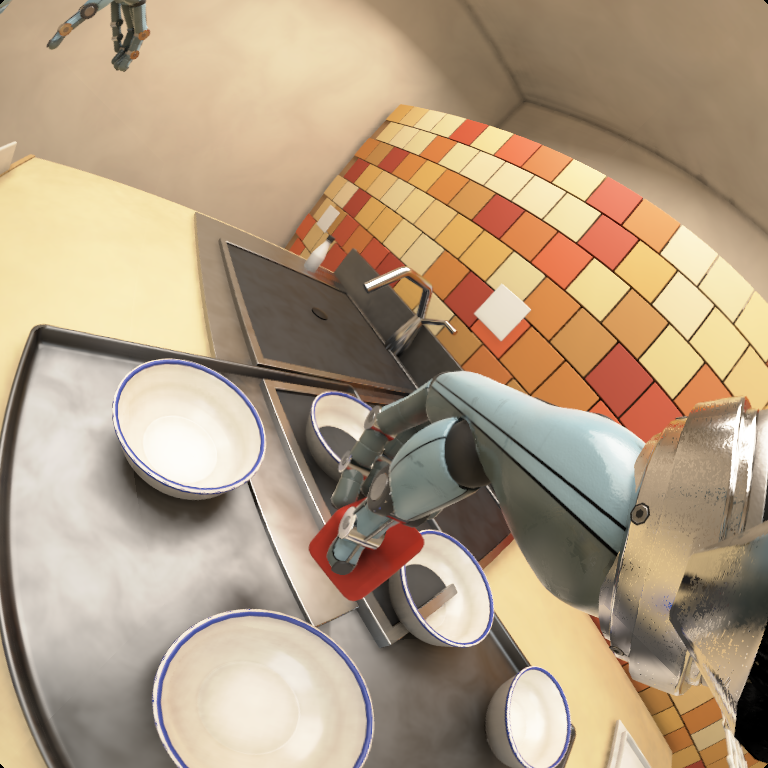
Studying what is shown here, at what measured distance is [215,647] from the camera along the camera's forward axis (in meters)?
0.15

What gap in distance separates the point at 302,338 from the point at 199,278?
0.24 m

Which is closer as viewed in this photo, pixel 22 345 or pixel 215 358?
pixel 22 345

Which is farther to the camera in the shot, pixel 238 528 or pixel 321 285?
pixel 321 285

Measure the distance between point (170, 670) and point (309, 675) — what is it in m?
0.11

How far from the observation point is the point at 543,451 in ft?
0.22

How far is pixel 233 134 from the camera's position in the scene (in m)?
1.05

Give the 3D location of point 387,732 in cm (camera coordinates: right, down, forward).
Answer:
(0.3, 31.3, 17.1)

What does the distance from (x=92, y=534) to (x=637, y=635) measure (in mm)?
302

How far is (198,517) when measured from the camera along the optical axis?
0.24 metres

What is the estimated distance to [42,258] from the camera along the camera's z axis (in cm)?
25.8

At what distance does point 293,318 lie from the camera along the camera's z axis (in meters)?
0.63

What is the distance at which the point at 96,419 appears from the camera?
8.74 inches

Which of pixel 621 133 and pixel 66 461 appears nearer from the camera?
pixel 66 461

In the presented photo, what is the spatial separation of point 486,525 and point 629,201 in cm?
89.9

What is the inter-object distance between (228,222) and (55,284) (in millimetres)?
1354

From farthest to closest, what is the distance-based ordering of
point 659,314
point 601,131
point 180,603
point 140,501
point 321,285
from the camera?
1. point 601,131
2. point 321,285
3. point 659,314
4. point 140,501
5. point 180,603

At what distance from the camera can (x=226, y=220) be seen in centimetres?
136.4

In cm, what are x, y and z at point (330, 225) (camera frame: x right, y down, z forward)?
(-25.0, -73.9, 138.3)

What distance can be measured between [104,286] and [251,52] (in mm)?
1337

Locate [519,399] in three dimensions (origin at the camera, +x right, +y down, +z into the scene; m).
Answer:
(0.042, 0.005, 0.096)

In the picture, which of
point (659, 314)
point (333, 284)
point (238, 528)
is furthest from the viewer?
point (333, 284)

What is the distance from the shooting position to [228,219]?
4.481 feet
